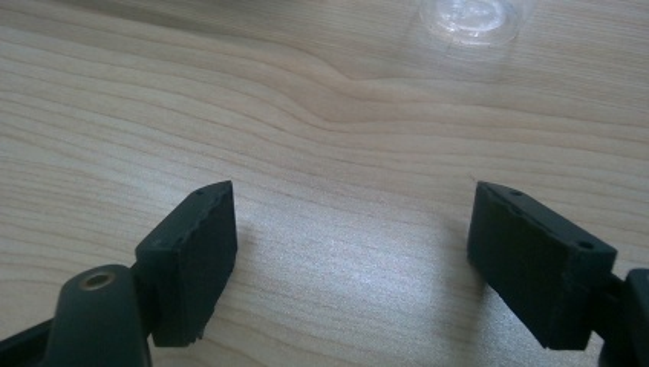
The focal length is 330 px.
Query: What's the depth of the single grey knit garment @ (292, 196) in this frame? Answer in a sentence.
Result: I can't find the single grey knit garment in this picture.
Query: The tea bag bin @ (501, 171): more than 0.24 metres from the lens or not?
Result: I can't find the tea bag bin in this picture.
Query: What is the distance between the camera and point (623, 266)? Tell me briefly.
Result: 0.102 metres.
